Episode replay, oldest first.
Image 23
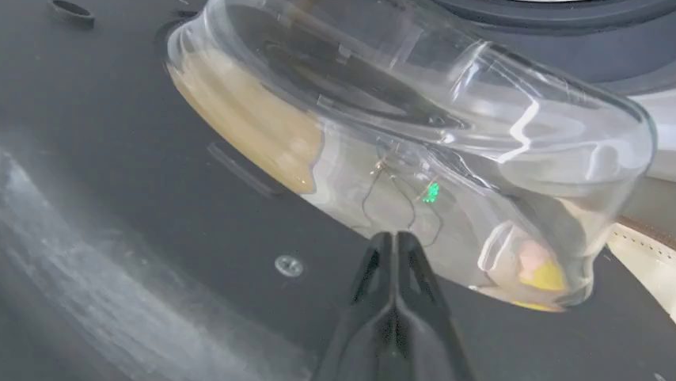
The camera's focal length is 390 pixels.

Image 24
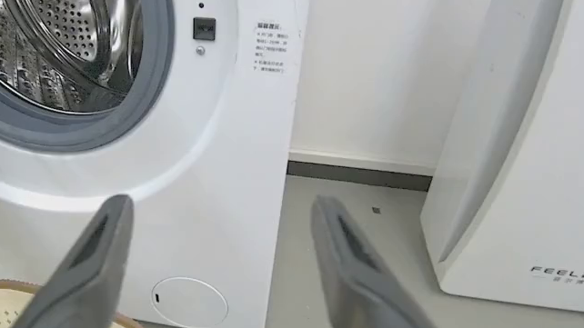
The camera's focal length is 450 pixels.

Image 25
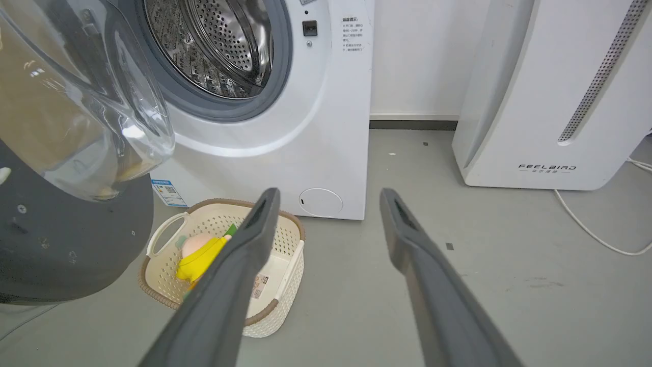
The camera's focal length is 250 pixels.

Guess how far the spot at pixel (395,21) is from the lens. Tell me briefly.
Close to 77.6cm.
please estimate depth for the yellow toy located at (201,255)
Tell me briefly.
Looks like 52.9cm.
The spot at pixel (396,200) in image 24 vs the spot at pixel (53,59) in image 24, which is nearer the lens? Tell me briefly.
The spot at pixel (53,59) in image 24, I think.
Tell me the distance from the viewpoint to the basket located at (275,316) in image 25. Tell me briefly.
42.7cm or so.
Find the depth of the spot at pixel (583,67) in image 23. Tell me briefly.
Maybe 29.1cm.
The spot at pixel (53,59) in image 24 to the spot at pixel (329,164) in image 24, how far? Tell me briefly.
Straight line: 63.3cm.
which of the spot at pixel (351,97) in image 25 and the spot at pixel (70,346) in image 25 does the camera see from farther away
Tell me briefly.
I think the spot at pixel (70,346) in image 25.
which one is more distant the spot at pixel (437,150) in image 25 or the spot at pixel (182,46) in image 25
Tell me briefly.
The more distant is the spot at pixel (437,150) in image 25.
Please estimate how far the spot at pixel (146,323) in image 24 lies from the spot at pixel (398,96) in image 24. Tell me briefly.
I get 67.4cm.
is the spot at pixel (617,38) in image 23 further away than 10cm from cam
Yep
